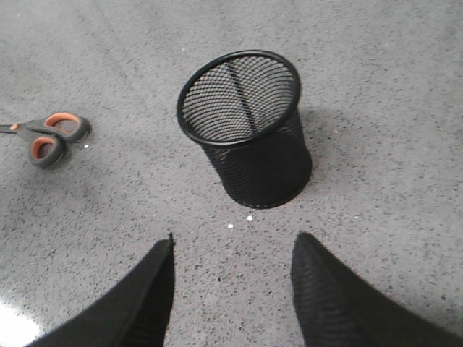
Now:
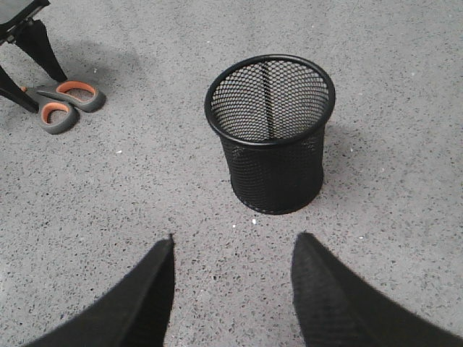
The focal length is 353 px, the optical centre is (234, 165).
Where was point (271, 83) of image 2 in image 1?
[241, 80]
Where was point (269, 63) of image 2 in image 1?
[234, 62]
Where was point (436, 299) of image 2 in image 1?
[439, 267]
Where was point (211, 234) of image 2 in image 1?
[210, 237]
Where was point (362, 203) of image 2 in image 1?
[353, 182]
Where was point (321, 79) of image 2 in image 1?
[286, 68]
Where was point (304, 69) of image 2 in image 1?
[268, 61]
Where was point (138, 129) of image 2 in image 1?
[127, 146]
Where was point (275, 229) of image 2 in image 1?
[272, 222]
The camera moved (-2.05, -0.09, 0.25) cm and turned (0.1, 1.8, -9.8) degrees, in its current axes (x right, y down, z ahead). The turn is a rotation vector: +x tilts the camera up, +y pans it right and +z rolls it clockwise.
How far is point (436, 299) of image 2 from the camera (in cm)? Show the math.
Match in image 1: (439, 267)
Lens distortion: small
Without the rotation = (439, 267) rotated by (-0.1, -1.8, 9.8) degrees = (405, 298)
Shift in x = 405 − 436 = -31 px
Pixels from centre = 405 − 234 = 171 px
Depth = (focal length × move right − pixels from centre × move ahead) ÷ shift = (353 × (-2.05) − 171 × 0.25) ÷ (-31) = (-723.65 − 42.75) ÷ (-31) = -766.4 ÷ (-31) = 24.7 cm
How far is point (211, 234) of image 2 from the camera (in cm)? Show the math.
Match in image 1: (210, 237)
Lens distortion: small
Without the rotation = (210, 237) rotated by (-0.1, -1.8, 9.8) degrees = (187, 232)
Shift in x = 187 − 211 = -24 px
Pixels from centre = 187 − 234 = -47 px
Depth = (focal length × move right − pixels from centre × move ahead) ÷ shift = (353 × (-2.05) − (-47) × 0.25) ÷ (-24) = (-723.65 − (-11.75)) ÷ (-24) = -711.9 ÷ (-24) = 29.7 cm
